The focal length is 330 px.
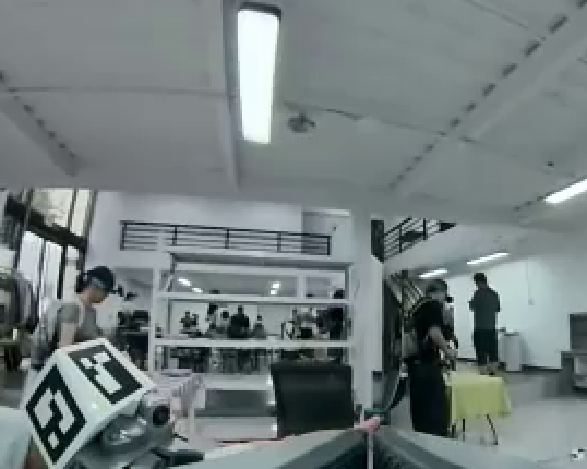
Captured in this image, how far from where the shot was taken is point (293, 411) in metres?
1.956

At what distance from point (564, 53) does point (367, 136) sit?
6.315 feet

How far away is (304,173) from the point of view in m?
4.118

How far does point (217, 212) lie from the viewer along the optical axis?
23.029 feet

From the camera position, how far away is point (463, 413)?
262.9 centimetres

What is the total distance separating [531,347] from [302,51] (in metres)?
5.647

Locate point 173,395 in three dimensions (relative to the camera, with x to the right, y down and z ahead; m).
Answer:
(-0.855, 1.074, 2.106)

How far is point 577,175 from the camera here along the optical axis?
317.1 centimetres

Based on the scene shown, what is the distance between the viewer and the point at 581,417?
8.758 feet

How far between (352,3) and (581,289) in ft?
16.998

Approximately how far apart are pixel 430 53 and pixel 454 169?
185.7 cm

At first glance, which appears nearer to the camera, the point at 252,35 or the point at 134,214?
the point at 252,35

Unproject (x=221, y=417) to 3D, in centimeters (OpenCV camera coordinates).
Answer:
(-94.7, 218.4, 369.9)

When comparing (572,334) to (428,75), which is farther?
(572,334)

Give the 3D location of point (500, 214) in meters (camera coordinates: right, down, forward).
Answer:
(3.099, -0.351, 4.336)

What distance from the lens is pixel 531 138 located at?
8.909 feet

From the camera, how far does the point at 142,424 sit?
0.223 metres

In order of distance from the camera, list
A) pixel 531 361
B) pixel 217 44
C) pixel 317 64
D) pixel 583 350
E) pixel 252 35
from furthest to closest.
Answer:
pixel 531 361 → pixel 583 350 → pixel 317 64 → pixel 217 44 → pixel 252 35

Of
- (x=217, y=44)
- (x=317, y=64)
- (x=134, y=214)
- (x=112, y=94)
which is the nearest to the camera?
(x=217, y=44)

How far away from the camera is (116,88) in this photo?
2709 mm

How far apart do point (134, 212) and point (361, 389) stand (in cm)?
617.3

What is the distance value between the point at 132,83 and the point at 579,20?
3.297 metres
